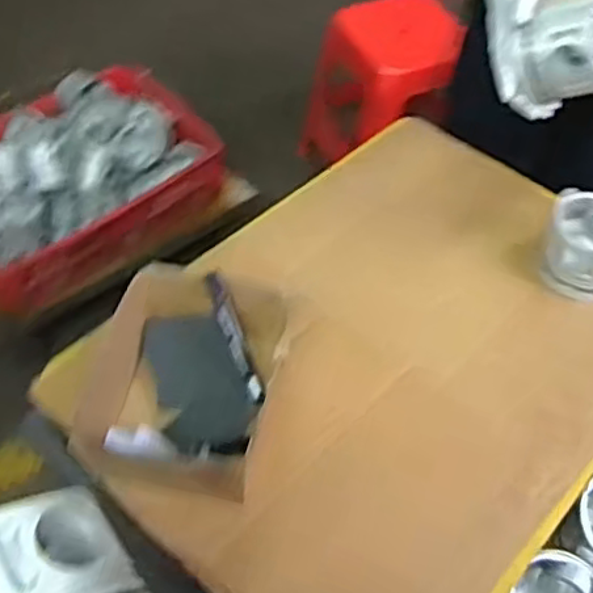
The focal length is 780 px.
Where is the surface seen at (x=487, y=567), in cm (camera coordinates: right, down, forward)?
(17.7, 25.1, 72.7)

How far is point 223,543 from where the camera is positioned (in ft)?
2.383

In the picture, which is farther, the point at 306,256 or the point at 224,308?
the point at 306,256

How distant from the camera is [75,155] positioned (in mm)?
1632

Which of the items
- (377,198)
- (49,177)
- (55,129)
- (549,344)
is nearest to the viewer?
(549,344)

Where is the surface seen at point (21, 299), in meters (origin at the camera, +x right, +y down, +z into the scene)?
(-0.572, 0.006, 1.655)

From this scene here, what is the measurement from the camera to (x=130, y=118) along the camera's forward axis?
72.79 inches

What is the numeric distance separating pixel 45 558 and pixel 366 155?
0.804m

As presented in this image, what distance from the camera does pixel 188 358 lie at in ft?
2.759

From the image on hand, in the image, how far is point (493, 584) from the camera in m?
0.718

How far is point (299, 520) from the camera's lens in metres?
0.750

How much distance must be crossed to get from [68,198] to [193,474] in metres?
1.153

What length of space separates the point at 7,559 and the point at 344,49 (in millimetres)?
1693

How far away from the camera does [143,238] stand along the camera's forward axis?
180.2 centimetres

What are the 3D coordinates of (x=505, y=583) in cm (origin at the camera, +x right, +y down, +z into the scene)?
(19.2, 26.2, 71.9)

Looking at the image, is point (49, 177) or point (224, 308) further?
point (49, 177)

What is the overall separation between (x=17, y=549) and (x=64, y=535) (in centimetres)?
2.3

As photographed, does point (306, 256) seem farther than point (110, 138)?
No

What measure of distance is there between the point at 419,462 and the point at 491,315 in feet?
0.704

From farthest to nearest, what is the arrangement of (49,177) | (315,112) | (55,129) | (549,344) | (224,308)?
(315,112)
(55,129)
(49,177)
(549,344)
(224,308)

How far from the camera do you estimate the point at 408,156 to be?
1082 millimetres

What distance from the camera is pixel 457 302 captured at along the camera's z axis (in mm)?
926

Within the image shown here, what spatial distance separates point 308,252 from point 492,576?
1.379 ft
